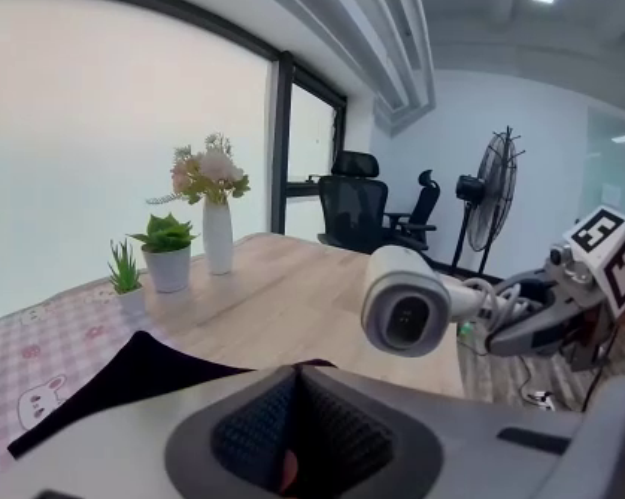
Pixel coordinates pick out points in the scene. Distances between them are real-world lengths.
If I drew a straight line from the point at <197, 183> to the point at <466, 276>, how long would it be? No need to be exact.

Roughly 3025 mm.

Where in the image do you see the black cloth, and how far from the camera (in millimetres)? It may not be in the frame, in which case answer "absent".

<103, 383>, 189 mm

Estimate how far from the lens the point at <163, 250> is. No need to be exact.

Roughly 402 mm.

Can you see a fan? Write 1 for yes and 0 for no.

1

